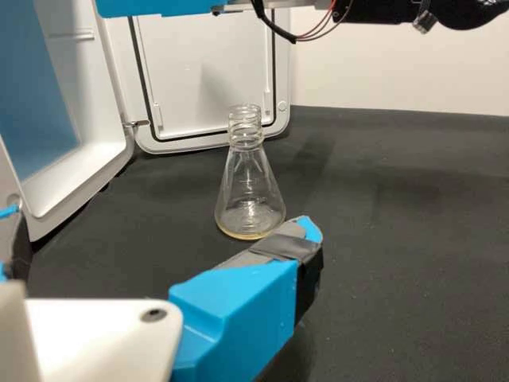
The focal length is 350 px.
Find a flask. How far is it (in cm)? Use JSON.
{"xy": [250, 206], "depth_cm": 35.9}
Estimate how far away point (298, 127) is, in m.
0.675
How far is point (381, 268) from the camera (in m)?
0.331
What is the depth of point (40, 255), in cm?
37.1
